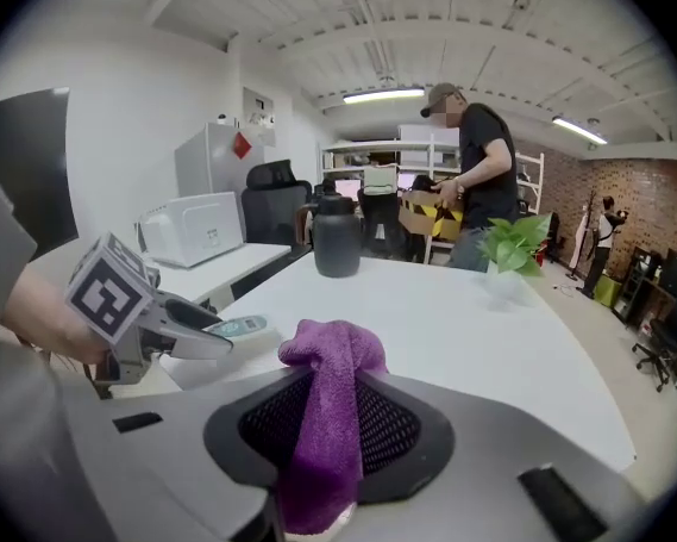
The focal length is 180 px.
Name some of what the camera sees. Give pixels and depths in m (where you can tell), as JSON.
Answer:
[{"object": "remote", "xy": [239, 323], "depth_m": 0.224}, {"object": "purple cloth", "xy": [331, 424]}]

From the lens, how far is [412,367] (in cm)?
23.0

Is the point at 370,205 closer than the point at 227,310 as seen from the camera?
No

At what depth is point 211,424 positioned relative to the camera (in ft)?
0.14

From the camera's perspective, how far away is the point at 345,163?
10.276 ft

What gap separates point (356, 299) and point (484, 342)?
10.52 inches

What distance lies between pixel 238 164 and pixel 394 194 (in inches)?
50.95

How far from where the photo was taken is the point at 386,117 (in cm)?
276.9

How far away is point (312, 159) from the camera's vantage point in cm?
279.5

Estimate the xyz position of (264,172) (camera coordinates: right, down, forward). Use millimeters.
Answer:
(-469, -637, 1022)

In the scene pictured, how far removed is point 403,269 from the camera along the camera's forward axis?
546 millimetres

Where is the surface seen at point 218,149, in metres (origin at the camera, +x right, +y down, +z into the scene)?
(-0.749, -0.771, 0.878)

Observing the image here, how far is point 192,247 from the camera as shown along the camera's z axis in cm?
53.1

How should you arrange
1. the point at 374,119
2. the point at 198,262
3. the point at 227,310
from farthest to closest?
the point at 374,119, the point at 198,262, the point at 227,310

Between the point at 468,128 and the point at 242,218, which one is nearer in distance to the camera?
the point at 468,128

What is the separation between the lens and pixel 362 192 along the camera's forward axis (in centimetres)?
165.4

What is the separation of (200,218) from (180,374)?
1.842 ft

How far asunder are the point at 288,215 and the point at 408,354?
104.8 centimetres
